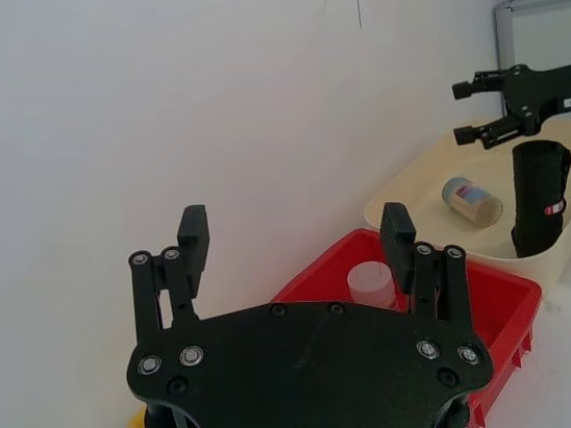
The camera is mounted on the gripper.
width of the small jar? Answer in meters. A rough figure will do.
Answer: 0.05
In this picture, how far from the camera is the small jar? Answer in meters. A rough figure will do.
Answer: 0.59
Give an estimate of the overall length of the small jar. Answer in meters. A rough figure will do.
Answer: 0.09
